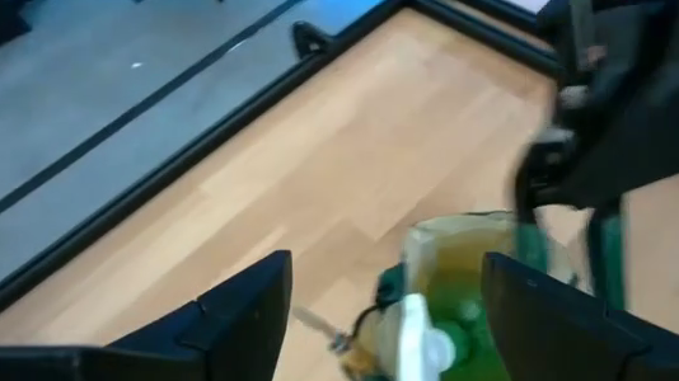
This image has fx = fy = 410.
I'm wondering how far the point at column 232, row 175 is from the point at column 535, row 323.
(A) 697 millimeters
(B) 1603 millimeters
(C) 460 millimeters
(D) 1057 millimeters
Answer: (C)
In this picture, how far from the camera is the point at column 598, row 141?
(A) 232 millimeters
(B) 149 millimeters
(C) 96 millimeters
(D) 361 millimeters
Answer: (B)
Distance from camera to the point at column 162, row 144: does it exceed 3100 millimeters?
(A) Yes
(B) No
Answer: (B)
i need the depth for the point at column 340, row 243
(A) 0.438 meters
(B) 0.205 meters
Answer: (A)
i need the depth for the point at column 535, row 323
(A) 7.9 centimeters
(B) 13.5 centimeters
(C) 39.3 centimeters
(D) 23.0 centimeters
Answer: (A)
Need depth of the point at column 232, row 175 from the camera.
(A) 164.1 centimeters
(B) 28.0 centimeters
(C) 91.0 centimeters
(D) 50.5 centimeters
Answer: (D)
